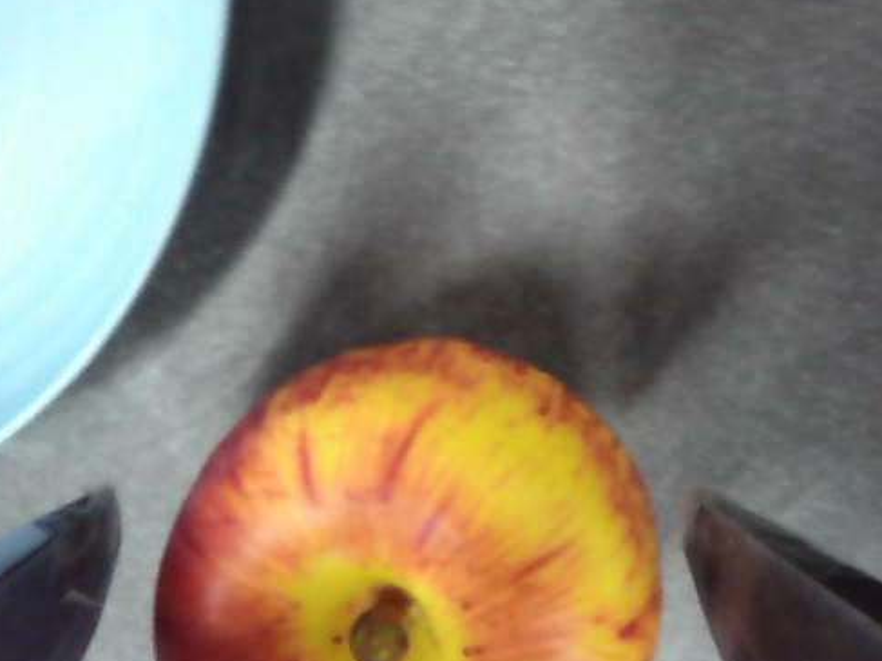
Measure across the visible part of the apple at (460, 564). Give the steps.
Actual size: about 6.3 cm
Edge pixels: (162, 564), (658, 564)
Size in pixels = 658 - 162 = 496 px
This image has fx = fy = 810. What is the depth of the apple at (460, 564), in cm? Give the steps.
Depth = focal length * actual size / size in pixels = 810 * 6.3 / 496 = 10.3 cm
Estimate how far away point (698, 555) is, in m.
0.129
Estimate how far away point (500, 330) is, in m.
0.152
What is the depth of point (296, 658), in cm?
10.1
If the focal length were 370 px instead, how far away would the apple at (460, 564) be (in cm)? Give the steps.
Depth = focal length * actual size / size in pixels = 370 * 6.3 / 496 = 4.7 cm
